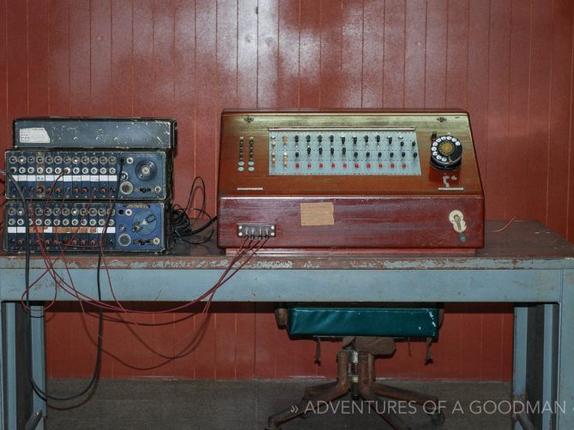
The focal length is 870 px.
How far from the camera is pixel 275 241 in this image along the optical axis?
9.03 ft

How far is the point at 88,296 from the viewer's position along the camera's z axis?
2.69m

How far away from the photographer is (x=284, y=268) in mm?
2703

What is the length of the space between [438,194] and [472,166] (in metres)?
0.19

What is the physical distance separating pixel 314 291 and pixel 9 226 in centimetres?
98

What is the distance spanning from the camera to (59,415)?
141 inches

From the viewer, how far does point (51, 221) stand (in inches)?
108

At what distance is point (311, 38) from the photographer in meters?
3.72

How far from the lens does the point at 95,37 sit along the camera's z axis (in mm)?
3703

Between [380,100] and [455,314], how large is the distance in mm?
1014

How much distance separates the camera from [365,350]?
343cm

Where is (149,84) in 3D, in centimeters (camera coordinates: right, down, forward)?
(-59, -56, 374)

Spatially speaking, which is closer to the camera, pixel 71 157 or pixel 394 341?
pixel 71 157

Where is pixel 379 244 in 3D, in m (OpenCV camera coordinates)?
(0.29, 0.09, 2.77)

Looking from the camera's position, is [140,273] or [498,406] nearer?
[140,273]

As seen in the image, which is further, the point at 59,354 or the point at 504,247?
the point at 59,354

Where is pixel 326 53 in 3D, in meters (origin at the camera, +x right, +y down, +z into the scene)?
(0.17, -0.69, 3.73)

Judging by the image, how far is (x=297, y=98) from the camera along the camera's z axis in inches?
148

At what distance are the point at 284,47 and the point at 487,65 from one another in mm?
873

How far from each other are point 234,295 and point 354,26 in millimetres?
1521

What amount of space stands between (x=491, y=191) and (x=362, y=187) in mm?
1194
